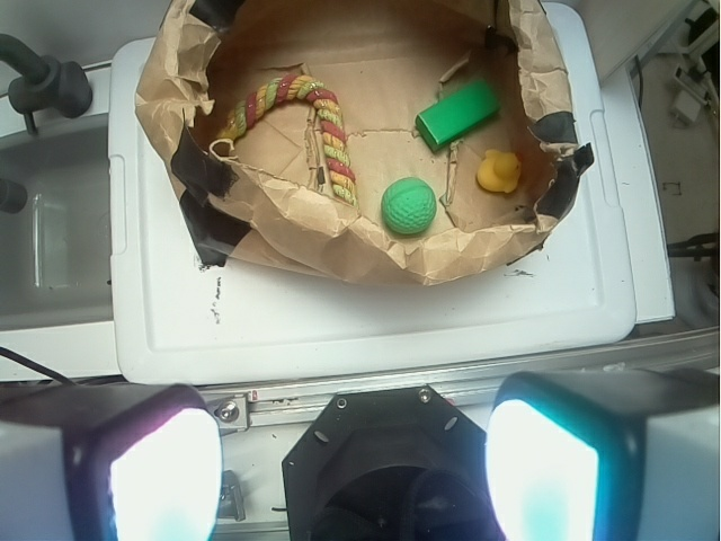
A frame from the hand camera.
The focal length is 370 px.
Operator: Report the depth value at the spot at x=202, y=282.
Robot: 29.5 cm.
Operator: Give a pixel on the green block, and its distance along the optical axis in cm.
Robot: x=456, y=113, 28.5 cm
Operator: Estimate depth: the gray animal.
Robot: I don't see the gray animal anywhere in the frame.
